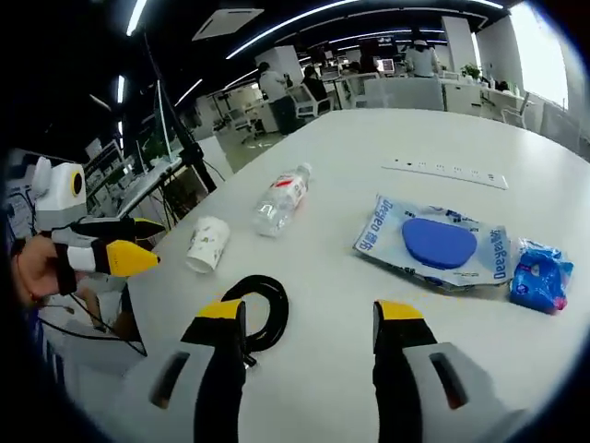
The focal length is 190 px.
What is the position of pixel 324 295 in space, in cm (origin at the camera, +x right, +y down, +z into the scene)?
(2.3, 9.6, 21.6)

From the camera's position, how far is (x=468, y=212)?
0.230m

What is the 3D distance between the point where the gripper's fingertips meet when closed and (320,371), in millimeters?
102

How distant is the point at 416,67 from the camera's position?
1600mm

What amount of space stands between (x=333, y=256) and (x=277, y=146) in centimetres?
57.5

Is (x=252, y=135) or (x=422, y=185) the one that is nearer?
(x=422, y=185)

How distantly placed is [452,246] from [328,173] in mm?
308

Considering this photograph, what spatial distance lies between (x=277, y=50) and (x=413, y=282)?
20.361 ft

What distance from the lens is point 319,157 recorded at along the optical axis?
51.5 centimetres

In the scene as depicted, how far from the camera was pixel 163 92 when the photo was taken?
419 millimetres

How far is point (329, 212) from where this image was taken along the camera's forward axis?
32.9 centimetres

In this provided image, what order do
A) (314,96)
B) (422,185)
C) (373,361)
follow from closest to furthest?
(373,361), (422,185), (314,96)

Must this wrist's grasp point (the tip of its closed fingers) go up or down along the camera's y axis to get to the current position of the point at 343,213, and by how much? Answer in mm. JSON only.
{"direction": "up", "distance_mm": 58}

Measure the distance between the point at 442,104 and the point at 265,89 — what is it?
3277 mm

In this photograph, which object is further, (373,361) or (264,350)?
(264,350)

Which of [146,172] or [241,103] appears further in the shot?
[241,103]

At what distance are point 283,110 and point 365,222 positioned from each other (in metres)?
3.732

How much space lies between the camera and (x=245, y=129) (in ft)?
14.128

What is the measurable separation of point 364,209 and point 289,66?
232.82 inches

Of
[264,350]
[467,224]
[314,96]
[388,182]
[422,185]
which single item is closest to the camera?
[264,350]

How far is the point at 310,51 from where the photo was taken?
2622 mm

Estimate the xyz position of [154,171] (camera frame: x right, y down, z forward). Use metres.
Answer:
(-0.524, -0.152, 0.512)

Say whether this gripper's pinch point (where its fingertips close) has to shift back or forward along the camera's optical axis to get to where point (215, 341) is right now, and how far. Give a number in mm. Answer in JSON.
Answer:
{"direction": "back", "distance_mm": 66}

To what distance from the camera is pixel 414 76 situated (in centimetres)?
172.2

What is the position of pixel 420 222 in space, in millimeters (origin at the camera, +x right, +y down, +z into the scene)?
(161, 11, 238)

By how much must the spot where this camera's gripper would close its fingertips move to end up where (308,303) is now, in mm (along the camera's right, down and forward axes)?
(-8, 49, 86)

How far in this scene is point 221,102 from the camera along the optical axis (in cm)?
431.2
